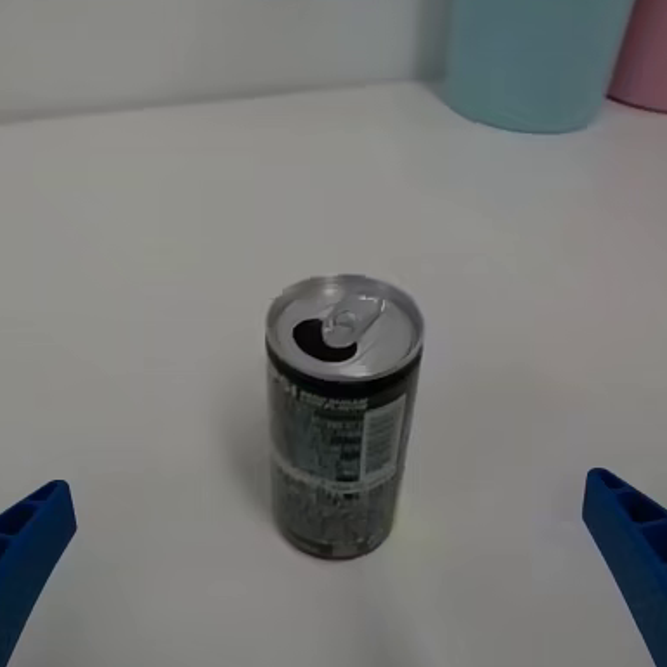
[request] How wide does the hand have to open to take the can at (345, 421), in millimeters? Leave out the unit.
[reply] 49
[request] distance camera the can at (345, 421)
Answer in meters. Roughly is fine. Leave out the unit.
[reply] 0.22
